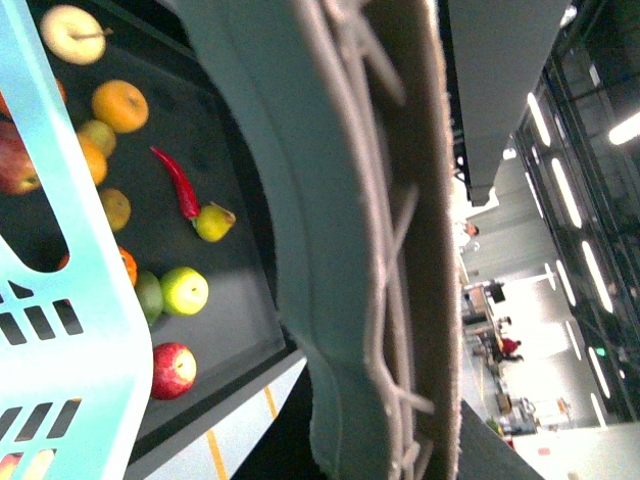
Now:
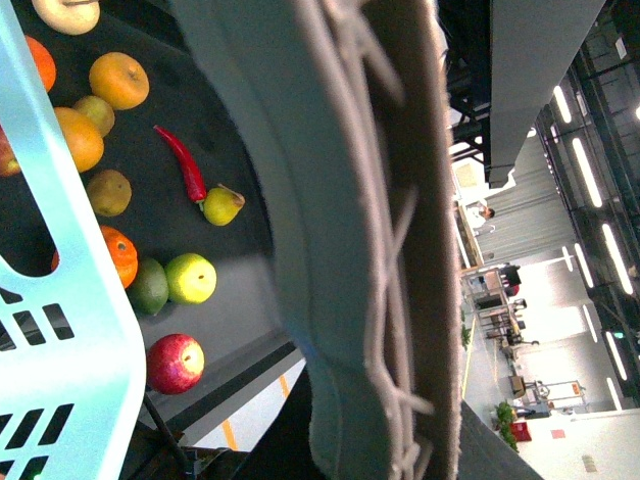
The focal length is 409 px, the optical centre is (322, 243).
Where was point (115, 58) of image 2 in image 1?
[117, 85]
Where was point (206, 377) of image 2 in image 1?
[197, 385]
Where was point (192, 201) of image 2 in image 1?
[185, 218]
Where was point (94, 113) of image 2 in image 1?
[97, 136]
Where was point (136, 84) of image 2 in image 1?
[135, 109]
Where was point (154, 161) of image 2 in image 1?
[151, 181]
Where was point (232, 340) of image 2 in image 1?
[222, 351]
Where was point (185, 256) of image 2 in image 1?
[179, 270]
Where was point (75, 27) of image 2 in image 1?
[81, 57]
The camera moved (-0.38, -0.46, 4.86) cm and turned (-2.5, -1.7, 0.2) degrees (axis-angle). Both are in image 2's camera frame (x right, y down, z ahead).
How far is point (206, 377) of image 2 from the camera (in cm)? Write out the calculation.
Same point in image 1: (197, 385)
Lens distortion: small
Without the rotation = (197, 385) rotated by (2.5, 1.7, -0.2) degrees = (212, 365)
Disparity in y = 365 - 377 = -12 px
Pixels from centre = 365 - 243 = 122 px
Depth = (focal length * move down - pixels from centre * move ahead) / disparity = (409 * (-0.46) - 122 * 4.86) / (-12) = (-188.14 - 592.92) / (-12) = -781.06 / (-12) = 65.1 cm
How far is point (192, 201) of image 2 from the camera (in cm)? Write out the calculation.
Same point in image 1: (185, 218)
Lens distortion: small
Without the rotation = (185, 218) rotated by (2.5, 1.7, -0.2) degrees = (198, 201)
Disparity in x = 198 - 192 = 6 px, too small to triangulate
Estimated depth ~ 73.9 cm
